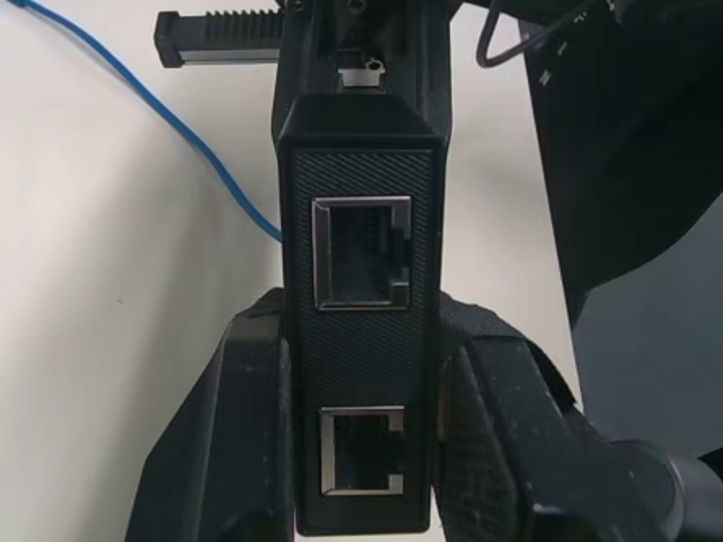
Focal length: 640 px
[INFO] the box at (363, 240)/point (98, 434) closer to camera: the box at (363, 240)
[INFO] deeper of point (530, 365) and point (10, 252): point (10, 252)
[INFO] estimated 3D distance, the box at (363, 240) to point (444, 450): 2.8 cm
[INFO] point (311, 172) ↔ point (10, 252) distance: 22.5 cm
[INFO] point (338, 286) to point (220, 203) straight line: 24.4 cm
